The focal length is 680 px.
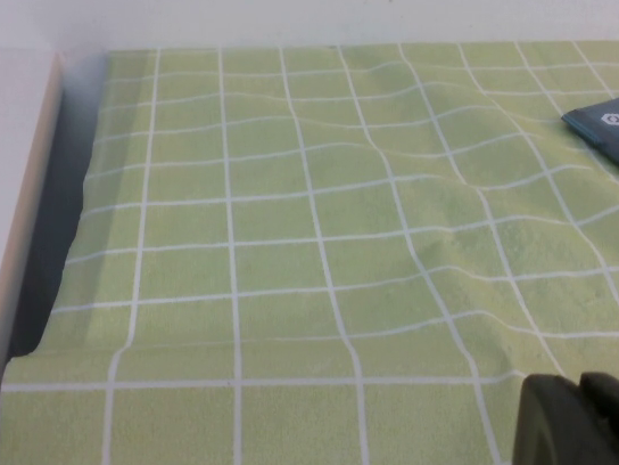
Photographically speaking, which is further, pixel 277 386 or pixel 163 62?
pixel 163 62

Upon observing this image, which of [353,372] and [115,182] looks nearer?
[353,372]

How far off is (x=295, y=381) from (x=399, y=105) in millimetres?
317

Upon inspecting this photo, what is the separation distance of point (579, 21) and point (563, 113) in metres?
0.160

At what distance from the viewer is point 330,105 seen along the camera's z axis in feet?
1.855

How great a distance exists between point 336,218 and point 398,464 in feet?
0.600

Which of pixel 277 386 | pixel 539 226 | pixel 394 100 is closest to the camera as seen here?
pixel 277 386

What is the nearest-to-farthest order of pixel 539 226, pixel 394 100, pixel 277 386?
pixel 277 386
pixel 539 226
pixel 394 100

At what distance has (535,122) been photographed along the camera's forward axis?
552 millimetres

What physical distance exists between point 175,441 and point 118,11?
1.469ft

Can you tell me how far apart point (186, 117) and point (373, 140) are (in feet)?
0.481

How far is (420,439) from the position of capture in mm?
295

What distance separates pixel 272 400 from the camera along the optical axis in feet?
1.003

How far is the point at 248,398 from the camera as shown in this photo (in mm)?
305

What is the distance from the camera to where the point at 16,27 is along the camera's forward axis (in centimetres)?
61.8

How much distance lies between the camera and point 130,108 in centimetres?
54.9

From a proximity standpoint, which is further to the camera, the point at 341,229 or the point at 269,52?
the point at 269,52

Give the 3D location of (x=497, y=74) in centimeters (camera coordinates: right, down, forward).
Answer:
(16.8, -14.1, 62.2)

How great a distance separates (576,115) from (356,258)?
249mm

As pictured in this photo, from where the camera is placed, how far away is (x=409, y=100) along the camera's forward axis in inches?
22.49

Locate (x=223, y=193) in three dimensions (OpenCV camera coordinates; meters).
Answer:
(-0.057, -0.026, 0.454)

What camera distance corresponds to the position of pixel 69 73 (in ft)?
2.130

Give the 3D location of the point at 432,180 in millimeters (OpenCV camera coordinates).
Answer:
(83, -35, 465)
